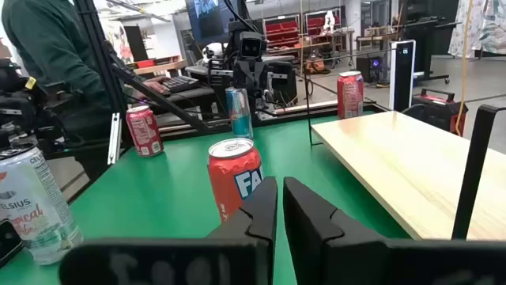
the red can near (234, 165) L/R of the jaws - left
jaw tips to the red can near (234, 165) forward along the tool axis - 0.162 m
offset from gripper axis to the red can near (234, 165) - 0.035 m to the left, then 0.065 m down
